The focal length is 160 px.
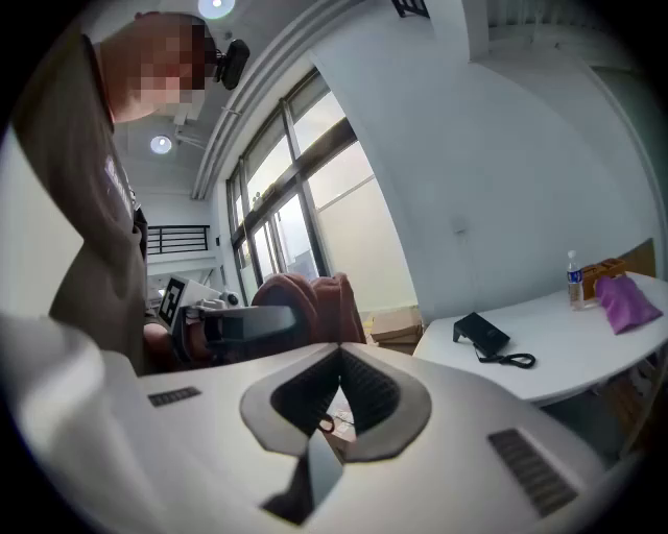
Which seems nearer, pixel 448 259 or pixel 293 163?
pixel 448 259

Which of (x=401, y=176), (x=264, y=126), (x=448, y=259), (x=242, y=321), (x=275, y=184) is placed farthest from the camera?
(x=264, y=126)

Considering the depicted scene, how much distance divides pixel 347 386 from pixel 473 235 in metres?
1.01

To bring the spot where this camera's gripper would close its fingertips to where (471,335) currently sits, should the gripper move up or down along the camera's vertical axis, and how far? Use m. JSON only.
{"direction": "down", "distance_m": 0.191}

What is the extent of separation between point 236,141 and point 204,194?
2278 mm

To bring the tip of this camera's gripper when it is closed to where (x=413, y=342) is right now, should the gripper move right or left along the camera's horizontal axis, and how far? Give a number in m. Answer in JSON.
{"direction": "right", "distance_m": 0.406}

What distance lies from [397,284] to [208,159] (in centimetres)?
476.4

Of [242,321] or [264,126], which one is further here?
[264,126]

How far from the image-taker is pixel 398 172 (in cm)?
91.3

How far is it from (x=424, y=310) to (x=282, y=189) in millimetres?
2120

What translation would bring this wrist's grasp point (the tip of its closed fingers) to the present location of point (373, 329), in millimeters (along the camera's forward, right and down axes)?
(769, 224, 318)

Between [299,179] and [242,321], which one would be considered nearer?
[242,321]

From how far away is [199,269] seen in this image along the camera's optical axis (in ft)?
11.15

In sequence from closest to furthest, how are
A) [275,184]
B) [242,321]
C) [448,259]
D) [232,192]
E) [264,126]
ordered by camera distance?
[242,321]
[448,259]
[275,184]
[264,126]
[232,192]

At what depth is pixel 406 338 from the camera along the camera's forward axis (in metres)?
0.75

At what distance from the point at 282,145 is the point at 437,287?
2923 millimetres

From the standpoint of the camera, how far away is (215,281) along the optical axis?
3.69m

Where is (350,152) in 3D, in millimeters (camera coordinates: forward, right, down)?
(1463, 149, -1208)

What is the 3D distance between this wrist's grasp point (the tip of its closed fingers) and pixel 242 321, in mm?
77

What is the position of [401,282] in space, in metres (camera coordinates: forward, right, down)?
(1.304, 0.564, 0.140)

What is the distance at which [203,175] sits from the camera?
10.174 ft

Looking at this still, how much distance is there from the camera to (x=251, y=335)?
0.392 ft

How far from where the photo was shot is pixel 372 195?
4.504ft

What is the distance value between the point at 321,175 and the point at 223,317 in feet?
6.35

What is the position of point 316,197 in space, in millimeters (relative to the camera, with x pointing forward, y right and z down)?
(1780, -231, -816)

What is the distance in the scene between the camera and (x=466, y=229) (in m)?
0.73

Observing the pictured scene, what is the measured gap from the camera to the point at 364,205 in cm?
143.0
